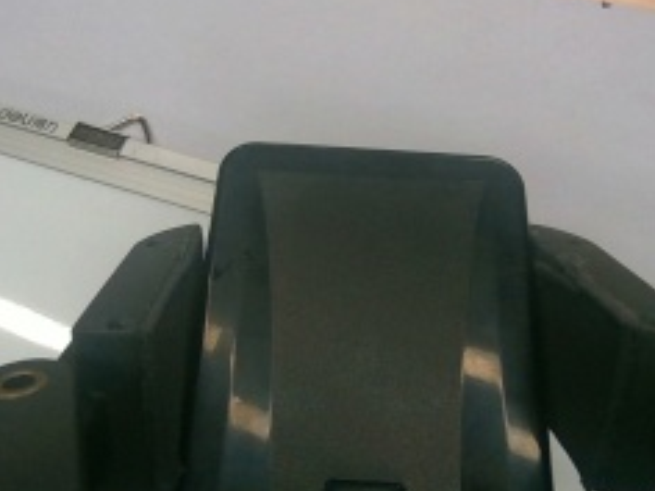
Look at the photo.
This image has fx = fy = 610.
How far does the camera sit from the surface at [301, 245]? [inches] 3.4 inches.
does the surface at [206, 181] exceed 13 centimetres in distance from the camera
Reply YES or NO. YES.
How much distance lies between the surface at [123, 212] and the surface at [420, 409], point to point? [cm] 13.5 centimetres.
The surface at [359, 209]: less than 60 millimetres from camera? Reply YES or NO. NO.
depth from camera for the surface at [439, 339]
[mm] 79 millimetres.
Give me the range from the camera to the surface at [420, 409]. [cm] 7.4 centimetres.
